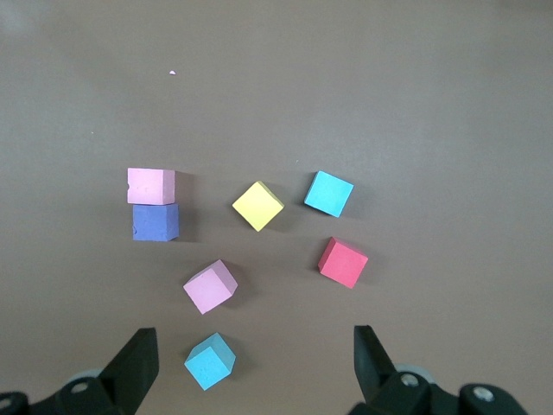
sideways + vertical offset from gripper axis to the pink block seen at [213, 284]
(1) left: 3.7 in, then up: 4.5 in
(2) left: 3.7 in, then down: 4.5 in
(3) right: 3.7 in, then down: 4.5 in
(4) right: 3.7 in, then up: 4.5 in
2
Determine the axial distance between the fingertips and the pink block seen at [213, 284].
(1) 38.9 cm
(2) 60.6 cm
1
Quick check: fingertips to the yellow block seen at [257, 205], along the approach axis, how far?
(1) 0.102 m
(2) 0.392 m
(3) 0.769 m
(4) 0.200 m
2
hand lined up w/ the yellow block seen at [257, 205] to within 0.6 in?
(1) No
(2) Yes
1
